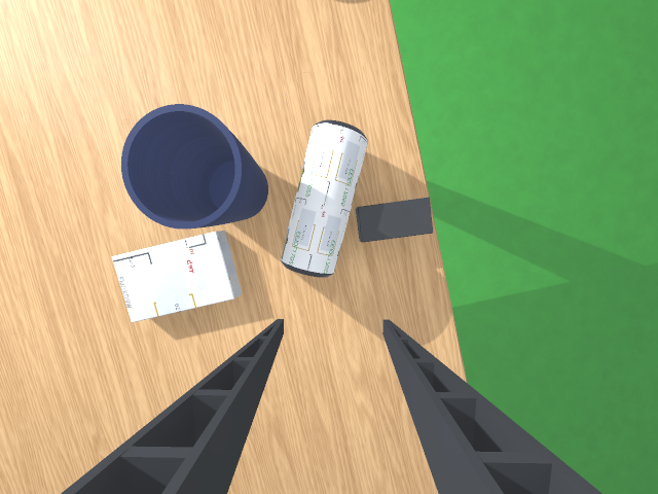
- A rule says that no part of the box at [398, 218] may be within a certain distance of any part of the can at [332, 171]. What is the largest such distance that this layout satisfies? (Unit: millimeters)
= 5
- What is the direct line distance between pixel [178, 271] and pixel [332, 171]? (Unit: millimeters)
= 182
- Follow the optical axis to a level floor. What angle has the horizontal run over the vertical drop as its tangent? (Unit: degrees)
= 5
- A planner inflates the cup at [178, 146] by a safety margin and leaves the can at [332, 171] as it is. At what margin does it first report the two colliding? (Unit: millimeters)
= 31
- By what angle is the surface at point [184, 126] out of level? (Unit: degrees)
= 87
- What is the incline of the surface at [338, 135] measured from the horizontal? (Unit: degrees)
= 1
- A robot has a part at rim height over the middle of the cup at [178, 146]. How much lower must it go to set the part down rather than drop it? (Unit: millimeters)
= 96
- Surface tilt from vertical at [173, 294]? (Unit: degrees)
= 90
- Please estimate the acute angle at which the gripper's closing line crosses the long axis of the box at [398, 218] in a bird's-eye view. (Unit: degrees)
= 8
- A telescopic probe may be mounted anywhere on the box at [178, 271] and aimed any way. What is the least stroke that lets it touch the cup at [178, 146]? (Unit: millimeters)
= 11
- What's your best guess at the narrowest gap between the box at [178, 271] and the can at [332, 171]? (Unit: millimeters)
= 57
